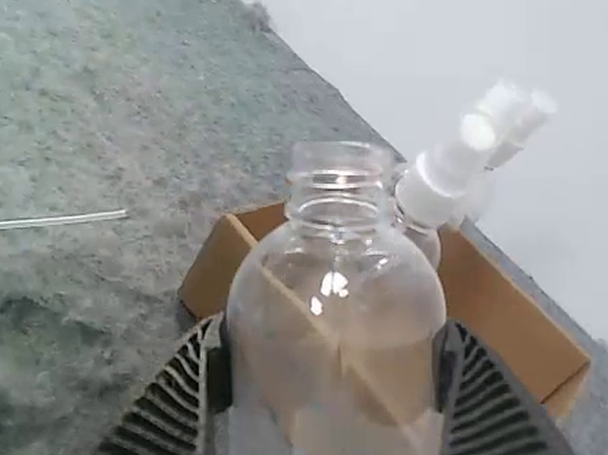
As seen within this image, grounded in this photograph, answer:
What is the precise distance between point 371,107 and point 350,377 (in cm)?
44.4

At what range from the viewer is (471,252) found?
0.35 m

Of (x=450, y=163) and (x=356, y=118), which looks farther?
(x=356, y=118)

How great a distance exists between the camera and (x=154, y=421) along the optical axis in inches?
3.86

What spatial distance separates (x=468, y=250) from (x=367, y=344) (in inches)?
9.91

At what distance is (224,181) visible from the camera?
375mm

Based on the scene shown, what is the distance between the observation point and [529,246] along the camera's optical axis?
0.47 meters

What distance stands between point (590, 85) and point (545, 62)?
3.7 centimetres

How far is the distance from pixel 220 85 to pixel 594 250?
302 millimetres

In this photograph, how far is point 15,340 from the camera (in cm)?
24.1

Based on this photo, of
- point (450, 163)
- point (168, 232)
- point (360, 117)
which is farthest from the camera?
point (360, 117)

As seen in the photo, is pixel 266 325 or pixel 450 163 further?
pixel 450 163

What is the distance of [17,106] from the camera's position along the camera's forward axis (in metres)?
0.34

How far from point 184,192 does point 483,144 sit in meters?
0.19

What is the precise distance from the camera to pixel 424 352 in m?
0.12

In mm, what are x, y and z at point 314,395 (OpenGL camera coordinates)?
(2, -31, -115)

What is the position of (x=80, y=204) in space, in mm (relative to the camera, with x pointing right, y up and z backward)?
(-105, 11, -305)

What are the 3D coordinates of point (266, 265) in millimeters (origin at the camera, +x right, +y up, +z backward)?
(-7, -7, -120)

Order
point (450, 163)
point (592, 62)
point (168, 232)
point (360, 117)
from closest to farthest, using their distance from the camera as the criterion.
point (450, 163) < point (168, 232) < point (592, 62) < point (360, 117)

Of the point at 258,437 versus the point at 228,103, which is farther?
the point at 228,103

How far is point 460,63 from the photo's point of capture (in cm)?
47.9

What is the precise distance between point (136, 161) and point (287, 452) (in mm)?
257

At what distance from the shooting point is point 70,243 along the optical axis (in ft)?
0.94
